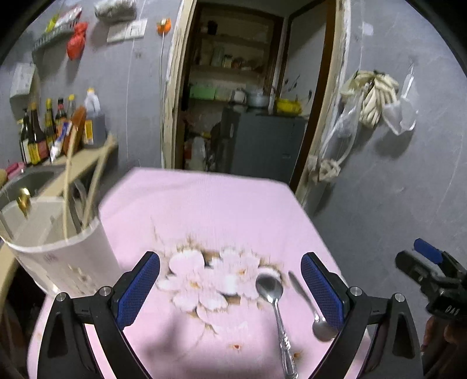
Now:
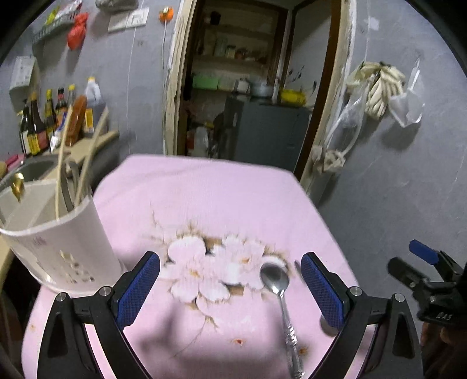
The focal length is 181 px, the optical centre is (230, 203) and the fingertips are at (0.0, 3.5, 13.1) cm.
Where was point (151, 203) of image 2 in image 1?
[151, 216]
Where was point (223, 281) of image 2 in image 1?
[221, 291]
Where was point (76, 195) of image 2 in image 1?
[84, 215]
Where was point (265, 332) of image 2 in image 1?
[260, 338]
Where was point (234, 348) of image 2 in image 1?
[232, 353]
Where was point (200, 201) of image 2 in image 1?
[199, 215]
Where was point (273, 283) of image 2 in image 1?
[267, 293]
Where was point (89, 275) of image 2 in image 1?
[96, 287]
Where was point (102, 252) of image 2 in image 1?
[109, 267]
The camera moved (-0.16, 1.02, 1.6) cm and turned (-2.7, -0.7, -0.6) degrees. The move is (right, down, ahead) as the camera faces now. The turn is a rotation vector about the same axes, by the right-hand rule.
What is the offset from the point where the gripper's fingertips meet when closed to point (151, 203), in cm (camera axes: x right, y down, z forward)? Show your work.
Same point in image 1: (151, 216)
Lens distortion: small
With the camera's turn undone = (151, 216) rotated by (2.7, 0.7, 0.6) degrees = (154, 207)
Shift in y = 207 − 203 = 4 px, too small to triangulate
Estimated depth ≈ 29.1 cm
Right of the camera ≈ -13.8 cm
Down from the camera ≈ 0.0 cm
From the fingertips = (right, down, depth) − fingertips = (-13.8, 0.0, 29.1) − (0.0, 3.5, 13.1) = (-13.8, -3.5, 16.0) cm
Between the fingers? no
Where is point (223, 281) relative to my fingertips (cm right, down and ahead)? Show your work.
Same point in image 1: (221, 291)
Lens distortion: small
With the camera's turn undone = (221, 291) rotated by (2.7, 0.7, 0.6) degrees = (223, 281)
Shift in x = 223 − 223 = 0 px, too small to triangulate
Estimated depth ≈ 20.6 cm
Right of the camera ≈ -1.0 cm
Down from the camera ≈ 9.5 cm
From the fingertips = (right, down, depth) − fingertips = (-1.0, 9.5, 20.6) − (0.0, 3.5, 13.1) = (-1.0, 6.0, 7.5) cm
Between the fingers? no
